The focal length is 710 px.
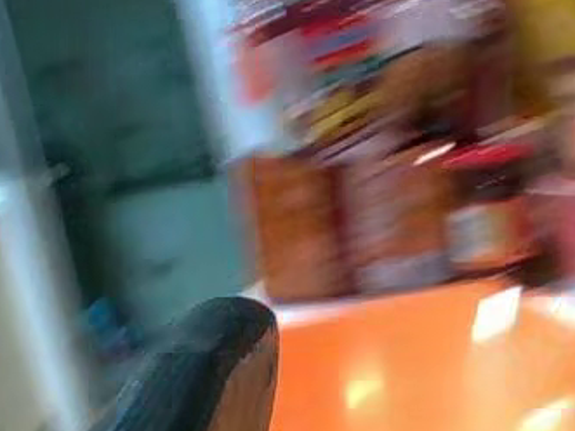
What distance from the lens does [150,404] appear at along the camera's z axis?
0.070 m

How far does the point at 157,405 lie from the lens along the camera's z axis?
0.069m

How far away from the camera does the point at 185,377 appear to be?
0.073 m

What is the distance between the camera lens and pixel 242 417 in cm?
8.0

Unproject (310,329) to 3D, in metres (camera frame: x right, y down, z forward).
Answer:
(0.011, 0.054, 0.336)

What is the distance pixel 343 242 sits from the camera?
0.567 meters

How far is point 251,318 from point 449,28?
473 millimetres

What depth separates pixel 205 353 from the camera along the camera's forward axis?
0.078m

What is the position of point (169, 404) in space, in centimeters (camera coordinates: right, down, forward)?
(-1.1, 1.8, 6.9)

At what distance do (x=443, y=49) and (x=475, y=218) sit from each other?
0.420 ft

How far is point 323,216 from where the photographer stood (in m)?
0.565

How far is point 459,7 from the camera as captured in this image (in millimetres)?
520

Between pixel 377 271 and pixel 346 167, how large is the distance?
0.288ft

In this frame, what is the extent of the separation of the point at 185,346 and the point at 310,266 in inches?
19.68

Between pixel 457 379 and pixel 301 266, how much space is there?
28.4 cm

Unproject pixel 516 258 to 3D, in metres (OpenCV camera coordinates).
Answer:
(0.168, 0.031, 0.502)

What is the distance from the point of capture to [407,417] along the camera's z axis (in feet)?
1.011

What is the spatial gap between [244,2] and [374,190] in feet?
0.600
